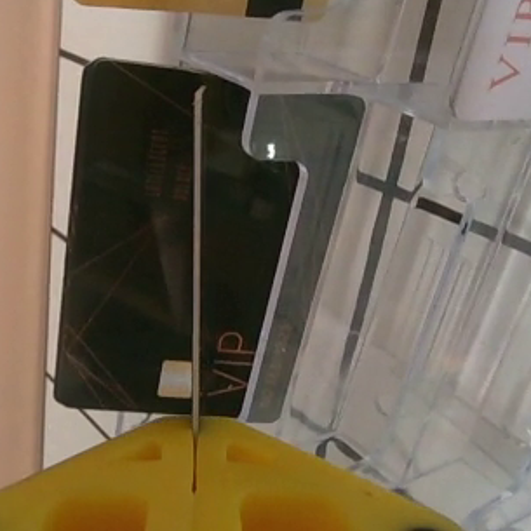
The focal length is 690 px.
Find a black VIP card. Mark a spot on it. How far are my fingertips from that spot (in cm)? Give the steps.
Where the fingertips would meet: pixel (196, 454), depth ≈ 9.4 cm
Black VIP card: pixel (126, 326), depth ≈ 15.1 cm
Forward = object depth − fingertip depth = 15.1 − 9.4 = 5.7 cm
Right of the fingertips ≈ -1.5 cm
Down from the fingertips ≈ -0.7 cm
Straight-line distance = √(forward² + right² + down²) = √(5.7² + (-1.5)² + (-0.7)²) = 5.9 cm
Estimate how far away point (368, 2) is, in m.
0.21
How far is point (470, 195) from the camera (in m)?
0.19
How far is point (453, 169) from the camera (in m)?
0.20
